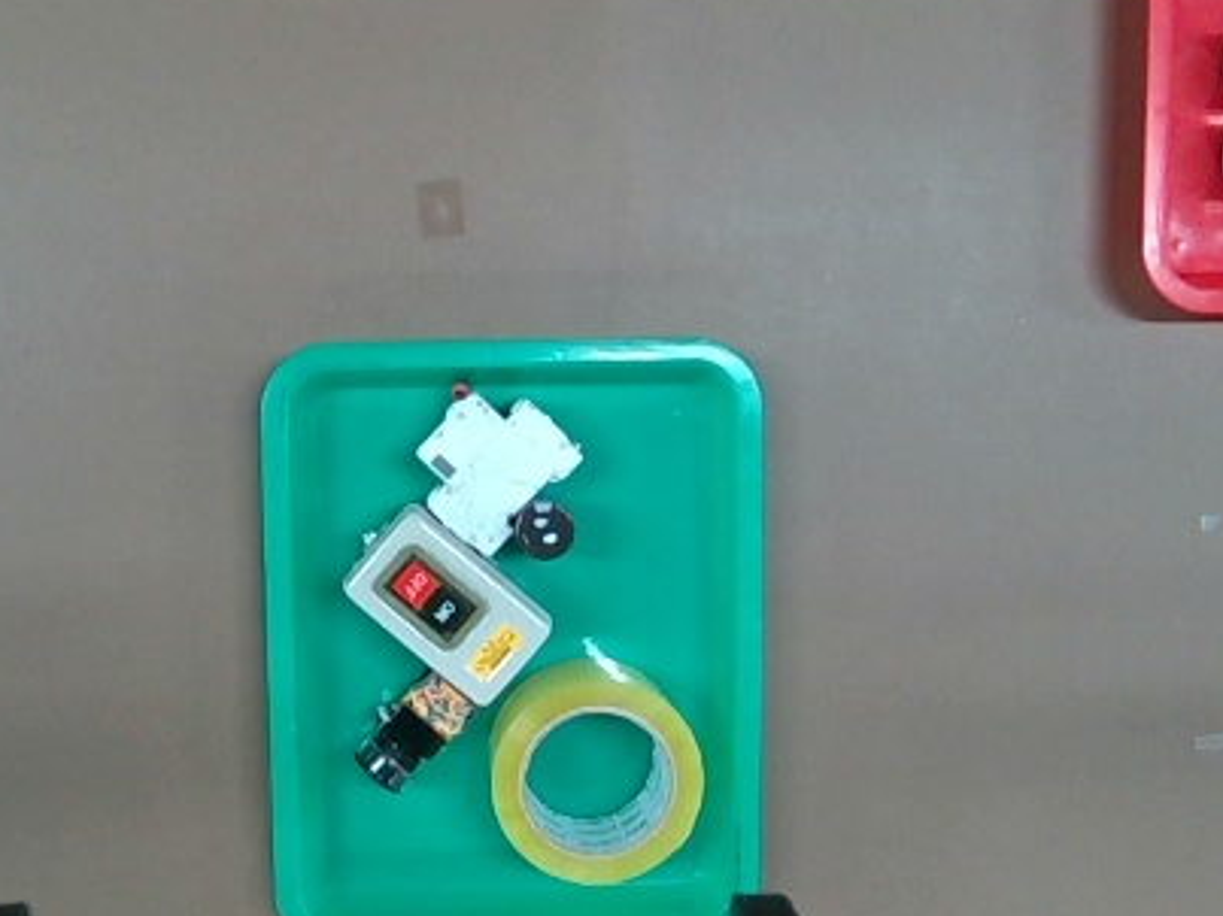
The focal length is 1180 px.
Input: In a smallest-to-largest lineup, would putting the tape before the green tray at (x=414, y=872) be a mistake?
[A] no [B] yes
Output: [A]
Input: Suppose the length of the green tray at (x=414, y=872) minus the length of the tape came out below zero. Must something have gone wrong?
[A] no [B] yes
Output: [B]
